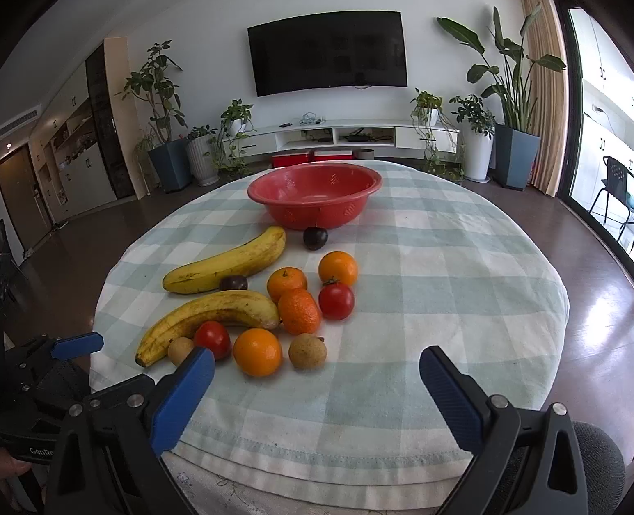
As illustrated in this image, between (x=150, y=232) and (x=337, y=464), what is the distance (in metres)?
0.488

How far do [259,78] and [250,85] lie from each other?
4.95 inches

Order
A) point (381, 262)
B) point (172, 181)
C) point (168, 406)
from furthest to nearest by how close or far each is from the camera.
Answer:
point (172, 181)
point (381, 262)
point (168, 406)

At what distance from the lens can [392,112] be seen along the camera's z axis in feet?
6.333

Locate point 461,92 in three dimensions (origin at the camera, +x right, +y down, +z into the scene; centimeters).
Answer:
(127.0, -149.3, 160.8)

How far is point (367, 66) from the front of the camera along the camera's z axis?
167.1 centimetres

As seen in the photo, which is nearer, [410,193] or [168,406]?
[168,406]

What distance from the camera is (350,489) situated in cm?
9.6

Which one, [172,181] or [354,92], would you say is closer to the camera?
[354,92]

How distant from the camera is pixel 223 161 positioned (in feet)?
6.992

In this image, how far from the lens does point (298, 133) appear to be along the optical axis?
2.168 metres

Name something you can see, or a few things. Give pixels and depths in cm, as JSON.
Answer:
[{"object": "longan", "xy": [307, 351], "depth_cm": 17.0}, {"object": "cloth", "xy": [458, 278], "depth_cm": 24.0}, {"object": "low cabinet", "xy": [339, 135], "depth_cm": 207.2}, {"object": "red bowl", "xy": [314, 192], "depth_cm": 43.5}]

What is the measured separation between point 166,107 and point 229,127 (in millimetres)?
813

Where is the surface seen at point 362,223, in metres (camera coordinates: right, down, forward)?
(0.064, -0.049, 0.350)

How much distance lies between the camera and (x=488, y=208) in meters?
0.375

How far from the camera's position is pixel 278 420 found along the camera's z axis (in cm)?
14.2

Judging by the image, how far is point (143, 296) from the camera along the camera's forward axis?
0.266 meters

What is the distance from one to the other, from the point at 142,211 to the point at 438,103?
2.877 m
